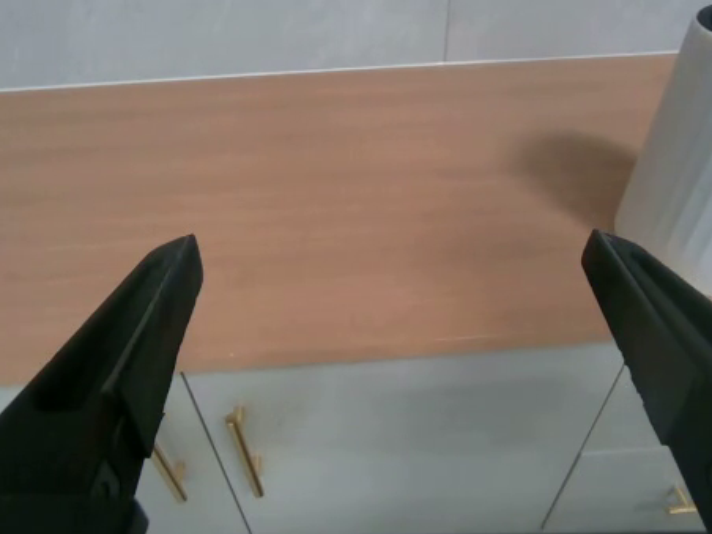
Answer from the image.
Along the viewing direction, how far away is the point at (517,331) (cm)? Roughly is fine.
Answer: 40
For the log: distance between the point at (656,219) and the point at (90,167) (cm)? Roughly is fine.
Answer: 61
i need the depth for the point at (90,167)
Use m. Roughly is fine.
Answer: 0.61
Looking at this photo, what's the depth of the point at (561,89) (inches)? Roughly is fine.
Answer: 30
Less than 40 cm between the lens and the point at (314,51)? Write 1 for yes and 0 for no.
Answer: 0
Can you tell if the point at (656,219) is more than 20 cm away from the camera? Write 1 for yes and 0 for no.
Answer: 1
